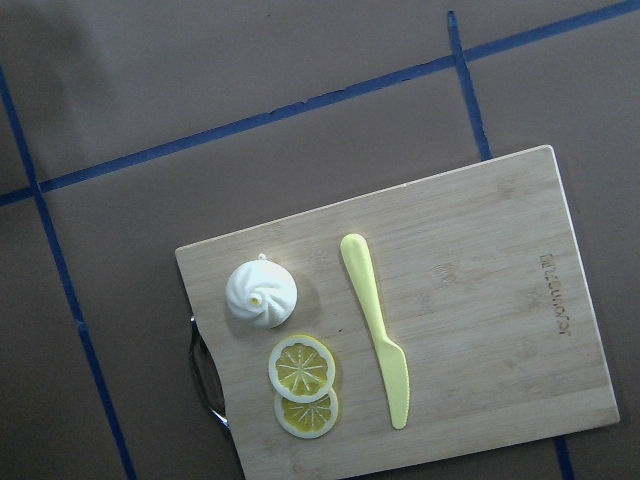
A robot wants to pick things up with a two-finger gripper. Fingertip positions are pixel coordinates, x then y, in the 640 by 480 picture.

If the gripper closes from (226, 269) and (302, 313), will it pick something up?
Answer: Yes

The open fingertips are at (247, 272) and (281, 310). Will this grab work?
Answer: No

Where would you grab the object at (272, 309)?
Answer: [[233, 256], [295, 326]]

